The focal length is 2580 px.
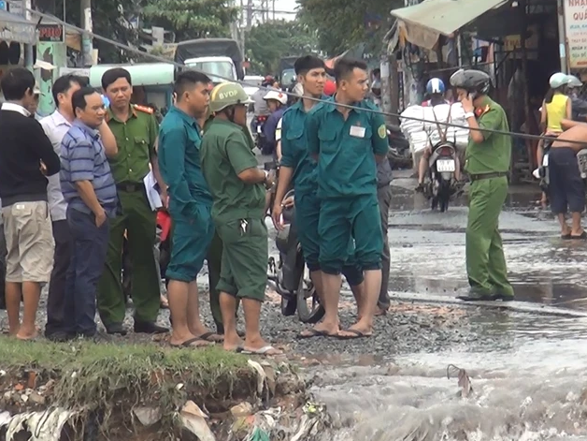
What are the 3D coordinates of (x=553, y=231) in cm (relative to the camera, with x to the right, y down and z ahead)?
(287, 12, 2846)

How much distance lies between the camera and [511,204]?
34941 mm

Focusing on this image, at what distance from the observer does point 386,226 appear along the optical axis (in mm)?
18064

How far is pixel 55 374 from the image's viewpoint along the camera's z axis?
42.1 feet

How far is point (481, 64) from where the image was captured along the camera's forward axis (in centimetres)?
4887

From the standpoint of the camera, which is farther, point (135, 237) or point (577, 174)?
point (577, 174)

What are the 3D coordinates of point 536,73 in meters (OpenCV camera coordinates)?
(4.14, -2.49, 43.78)

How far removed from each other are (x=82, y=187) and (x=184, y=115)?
0.78 meters

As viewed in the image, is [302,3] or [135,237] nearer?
[135,237]

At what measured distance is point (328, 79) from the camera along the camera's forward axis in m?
19.1

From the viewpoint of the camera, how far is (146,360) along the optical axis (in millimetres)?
12611

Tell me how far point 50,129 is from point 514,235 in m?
12.8

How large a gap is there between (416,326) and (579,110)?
49.3ft

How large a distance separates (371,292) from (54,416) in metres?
3.78

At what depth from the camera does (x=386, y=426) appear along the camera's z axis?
11.9 m

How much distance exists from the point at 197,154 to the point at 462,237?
1311 cm

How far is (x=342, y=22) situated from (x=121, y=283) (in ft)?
185

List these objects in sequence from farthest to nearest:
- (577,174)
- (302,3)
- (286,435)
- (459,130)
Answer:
(302,3)
(459,130)
(577,174)
(286,435)

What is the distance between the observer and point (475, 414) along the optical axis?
38.9 feet

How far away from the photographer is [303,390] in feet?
41.6

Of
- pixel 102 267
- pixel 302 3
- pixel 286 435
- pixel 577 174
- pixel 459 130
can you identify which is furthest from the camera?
pixel 302 3

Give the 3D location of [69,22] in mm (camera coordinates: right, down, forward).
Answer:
(-6189, -5478, 71223)

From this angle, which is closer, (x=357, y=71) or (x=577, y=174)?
(x=357, y=71)
